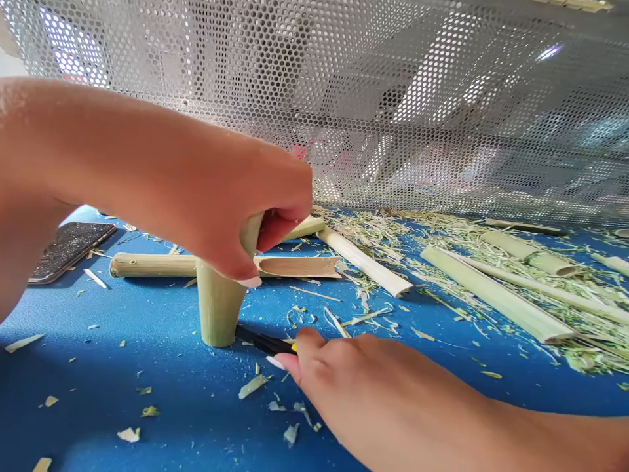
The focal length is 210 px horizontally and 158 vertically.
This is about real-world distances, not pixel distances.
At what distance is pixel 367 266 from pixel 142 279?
299 mm

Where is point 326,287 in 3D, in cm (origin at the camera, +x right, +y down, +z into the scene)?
(1.4, 8.9, 28.8)

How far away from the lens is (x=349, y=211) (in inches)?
25.03

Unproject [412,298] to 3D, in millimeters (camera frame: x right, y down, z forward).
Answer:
(121, 109, 320)

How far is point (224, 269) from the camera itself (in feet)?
0.280

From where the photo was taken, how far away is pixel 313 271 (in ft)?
0.995

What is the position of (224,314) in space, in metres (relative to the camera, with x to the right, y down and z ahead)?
(-0.062, 0.074, 0.136)

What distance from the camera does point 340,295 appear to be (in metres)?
0.281

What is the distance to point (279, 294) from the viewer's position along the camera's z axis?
0.251 meters

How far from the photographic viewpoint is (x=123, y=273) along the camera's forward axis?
182 mm

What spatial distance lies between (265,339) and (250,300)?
0.251ft

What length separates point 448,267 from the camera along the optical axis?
0.409m

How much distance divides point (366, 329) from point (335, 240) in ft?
0.604

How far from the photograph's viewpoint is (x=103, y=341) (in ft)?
0.444

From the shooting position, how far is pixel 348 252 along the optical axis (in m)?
0.360

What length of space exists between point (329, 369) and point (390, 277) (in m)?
0.208
